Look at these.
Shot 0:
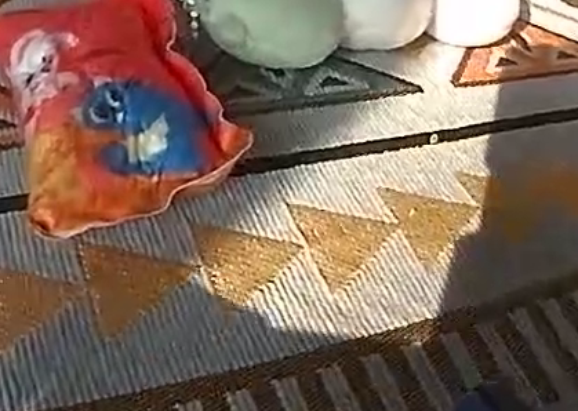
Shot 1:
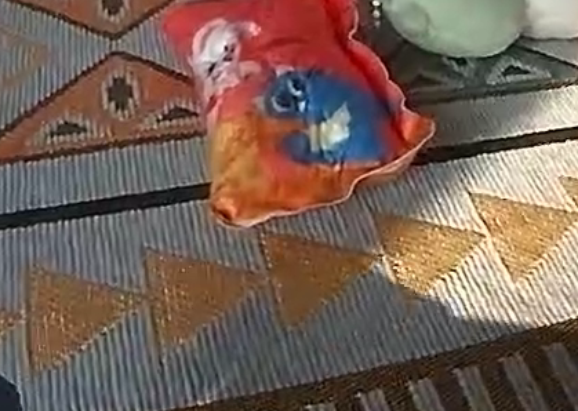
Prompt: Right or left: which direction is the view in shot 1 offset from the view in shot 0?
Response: Left

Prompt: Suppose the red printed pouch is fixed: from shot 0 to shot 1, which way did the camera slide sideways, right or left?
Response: Left

